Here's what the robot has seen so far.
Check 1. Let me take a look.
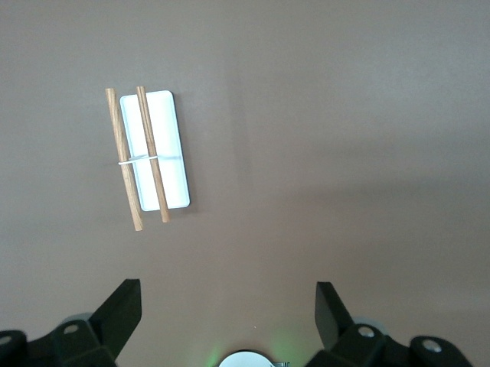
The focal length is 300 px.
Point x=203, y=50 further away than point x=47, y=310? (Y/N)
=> N
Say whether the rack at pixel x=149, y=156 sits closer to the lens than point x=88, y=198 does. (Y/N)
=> Y
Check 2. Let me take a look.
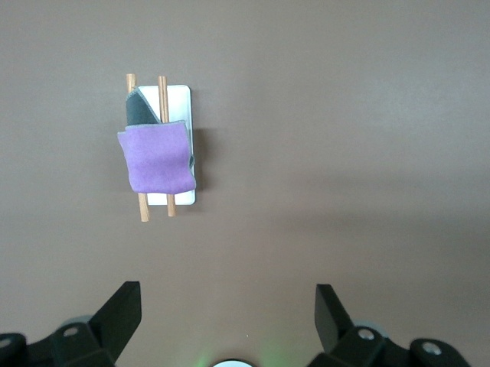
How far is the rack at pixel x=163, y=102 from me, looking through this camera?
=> ~49.5 cm
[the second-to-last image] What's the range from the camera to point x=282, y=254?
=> ~65.8 cm
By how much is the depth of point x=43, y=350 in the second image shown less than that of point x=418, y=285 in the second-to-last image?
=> 56.1 cm
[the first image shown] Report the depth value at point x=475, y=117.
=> ~58.2 cm
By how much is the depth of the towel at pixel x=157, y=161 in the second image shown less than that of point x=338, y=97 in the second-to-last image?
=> 9.8 cm
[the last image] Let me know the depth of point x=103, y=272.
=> ~65.9 cm
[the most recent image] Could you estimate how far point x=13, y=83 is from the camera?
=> ~59.2 cm
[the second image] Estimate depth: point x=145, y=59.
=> ~58.1 cm
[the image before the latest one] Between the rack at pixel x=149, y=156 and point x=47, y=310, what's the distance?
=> ~50.5 cm
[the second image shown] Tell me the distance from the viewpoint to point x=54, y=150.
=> ~61.4 cm
